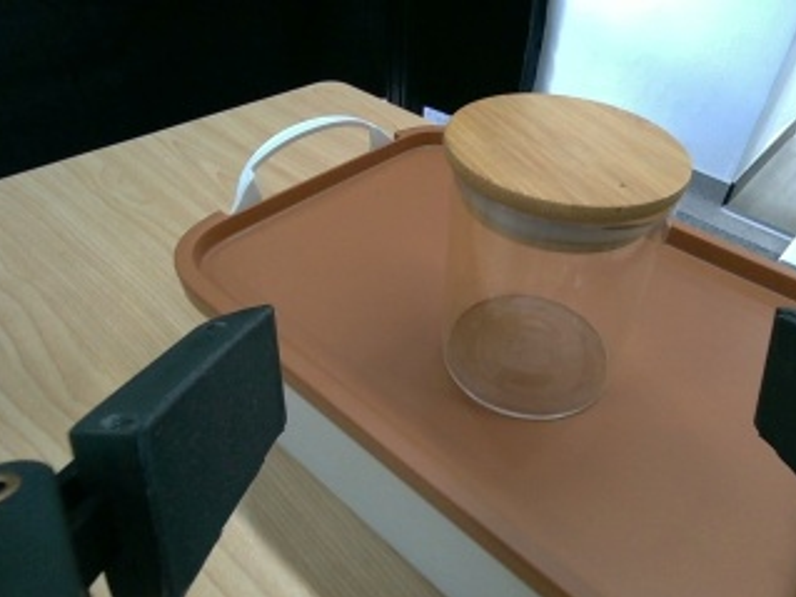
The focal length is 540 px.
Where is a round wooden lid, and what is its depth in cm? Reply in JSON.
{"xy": [557, 156], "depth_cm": 14.0}
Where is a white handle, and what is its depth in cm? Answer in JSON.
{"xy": [308, 128], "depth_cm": 25.8}
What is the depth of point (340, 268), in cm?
22.9
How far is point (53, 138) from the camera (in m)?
1.031
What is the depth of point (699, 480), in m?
0.165
